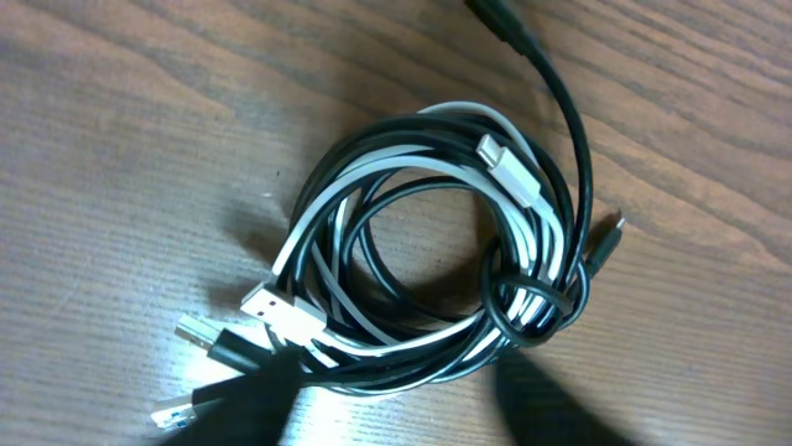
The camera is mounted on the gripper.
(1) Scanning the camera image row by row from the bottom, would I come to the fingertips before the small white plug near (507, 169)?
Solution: Yes.
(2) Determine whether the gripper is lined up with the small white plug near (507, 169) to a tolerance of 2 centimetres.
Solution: No.
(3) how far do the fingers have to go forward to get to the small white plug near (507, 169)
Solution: ~3.9 centimetres.
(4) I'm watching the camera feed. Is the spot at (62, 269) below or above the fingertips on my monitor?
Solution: Above.
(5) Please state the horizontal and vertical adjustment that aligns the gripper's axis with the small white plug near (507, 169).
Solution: 3.2 centimetres right and 3.6 centimetres up.
